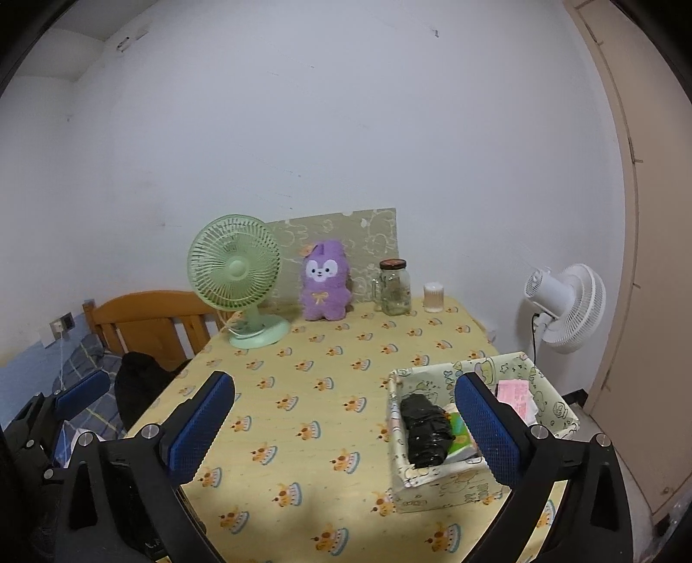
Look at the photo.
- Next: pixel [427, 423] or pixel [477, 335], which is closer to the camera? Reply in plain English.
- Pixel [427, 423] sits closer.
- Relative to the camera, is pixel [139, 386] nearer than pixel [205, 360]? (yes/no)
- No
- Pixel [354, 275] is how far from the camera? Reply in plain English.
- Depth: 810 mm.
